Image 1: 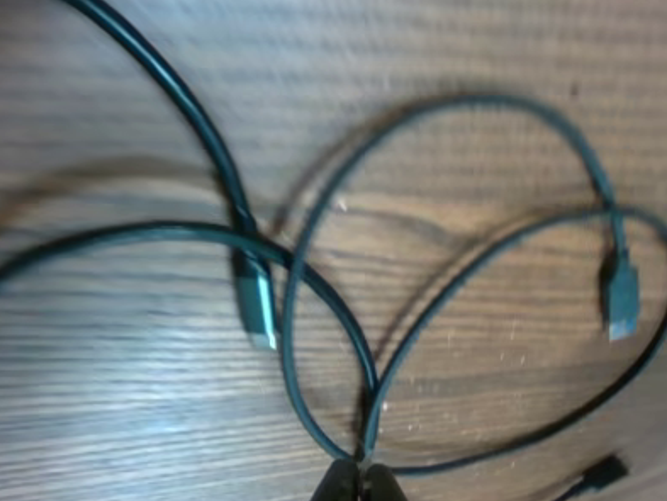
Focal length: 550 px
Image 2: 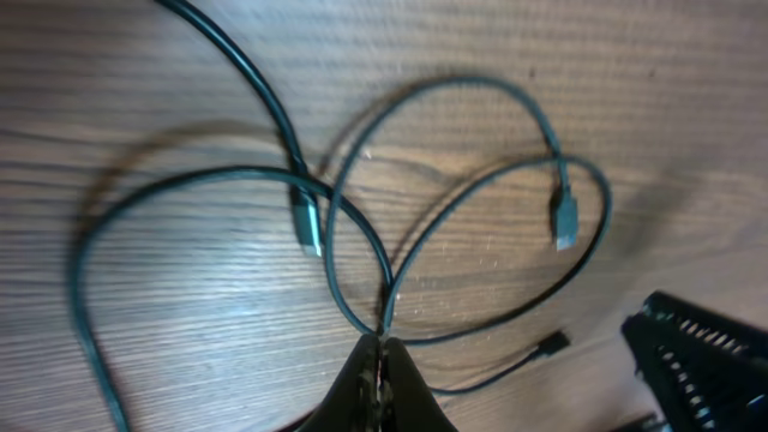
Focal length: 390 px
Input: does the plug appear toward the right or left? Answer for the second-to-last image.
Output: Right.
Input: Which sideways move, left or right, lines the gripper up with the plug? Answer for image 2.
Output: Right.
